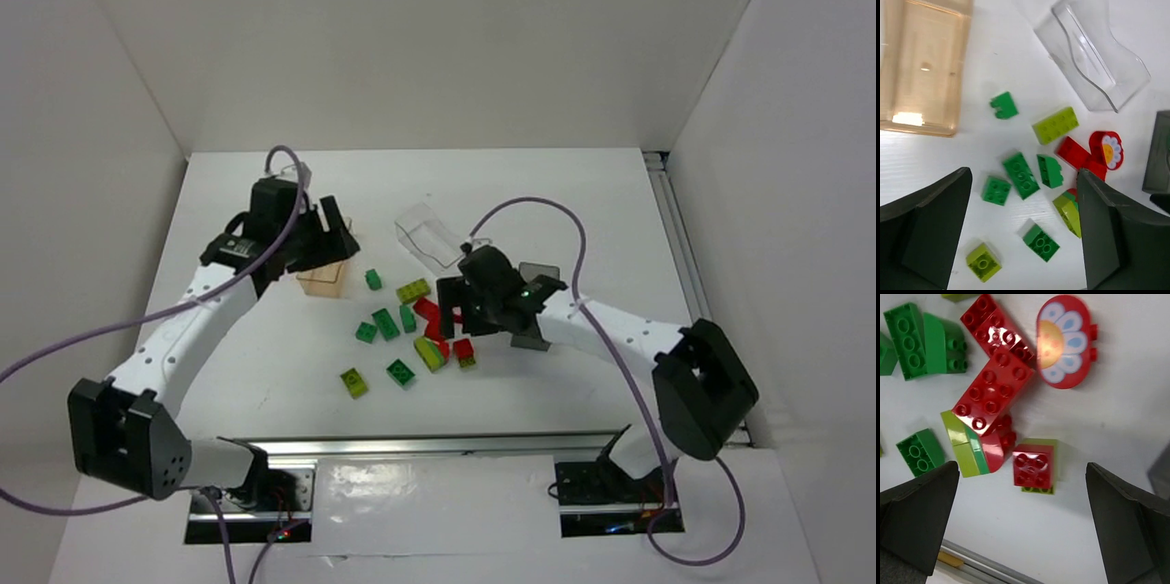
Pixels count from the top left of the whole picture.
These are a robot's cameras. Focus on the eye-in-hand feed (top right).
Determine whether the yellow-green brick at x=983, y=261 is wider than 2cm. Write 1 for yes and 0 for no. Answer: 1
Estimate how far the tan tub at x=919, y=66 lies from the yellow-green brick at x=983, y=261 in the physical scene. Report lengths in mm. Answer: 268
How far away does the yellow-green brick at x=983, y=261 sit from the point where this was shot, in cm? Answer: 32.6
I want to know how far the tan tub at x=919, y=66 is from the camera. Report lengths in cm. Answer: 28.6
